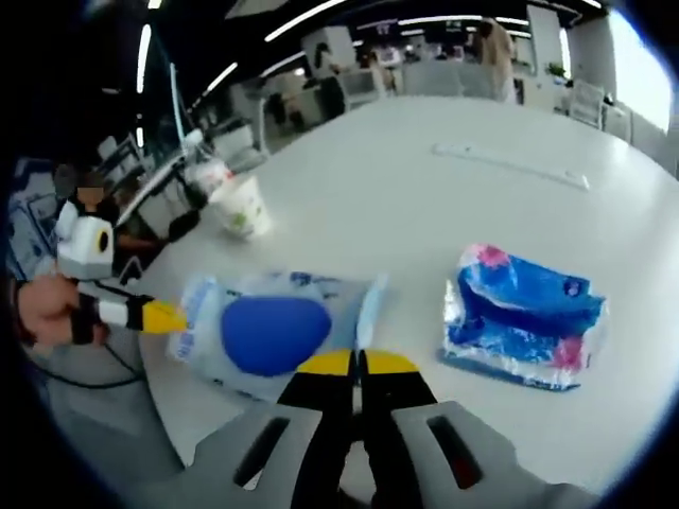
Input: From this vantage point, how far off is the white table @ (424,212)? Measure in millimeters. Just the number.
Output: 244
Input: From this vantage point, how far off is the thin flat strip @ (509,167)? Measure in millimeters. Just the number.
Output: 267
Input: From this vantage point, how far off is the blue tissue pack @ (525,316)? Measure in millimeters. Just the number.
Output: 116
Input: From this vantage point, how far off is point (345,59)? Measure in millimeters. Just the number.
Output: 2399
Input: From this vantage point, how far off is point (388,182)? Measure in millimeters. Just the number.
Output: 308
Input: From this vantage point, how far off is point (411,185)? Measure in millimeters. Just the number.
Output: 291
